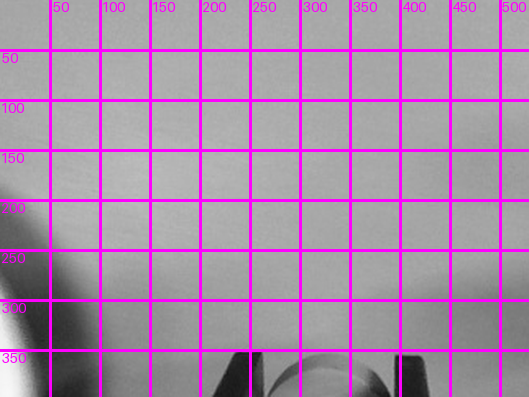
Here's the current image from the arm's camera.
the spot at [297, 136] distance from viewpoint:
25 cm
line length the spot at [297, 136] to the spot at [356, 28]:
5 cm
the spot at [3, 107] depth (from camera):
28 cm
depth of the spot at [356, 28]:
24 cm
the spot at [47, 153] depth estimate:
27 cm
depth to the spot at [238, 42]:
25 cm
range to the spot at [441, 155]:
24 cm
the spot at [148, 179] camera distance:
26 cm
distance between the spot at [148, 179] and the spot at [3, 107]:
7 cm
